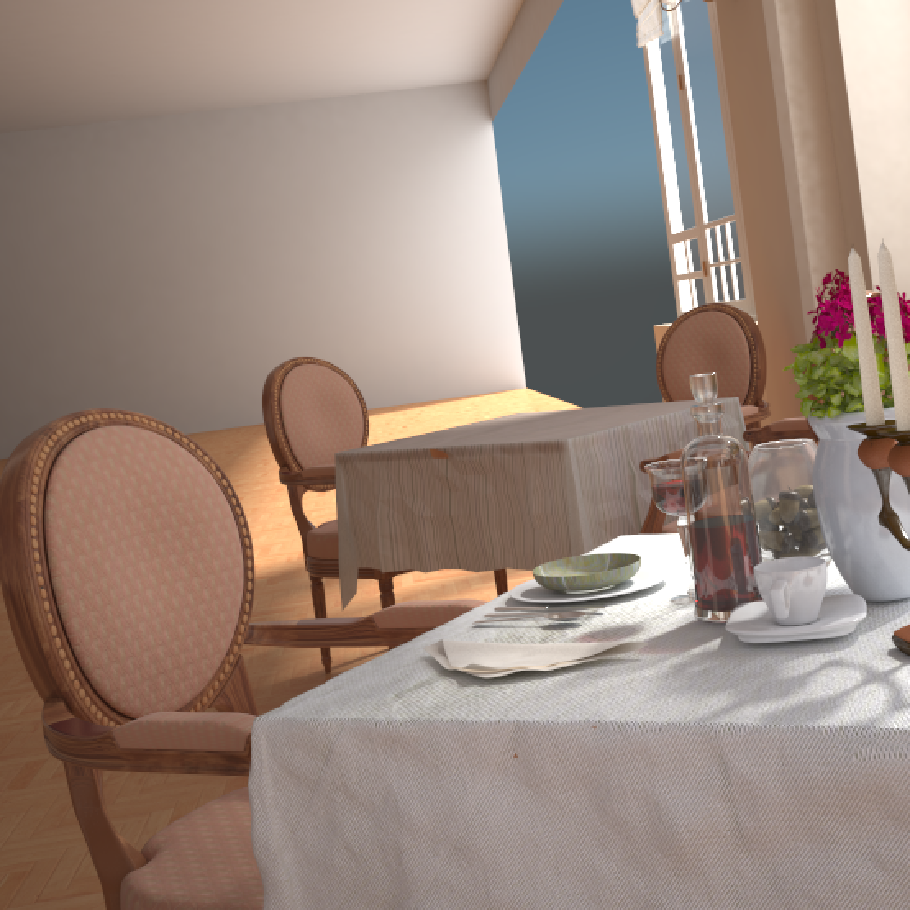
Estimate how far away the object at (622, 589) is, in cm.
154.9
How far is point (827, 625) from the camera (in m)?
1.24
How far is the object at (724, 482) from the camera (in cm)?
134.0
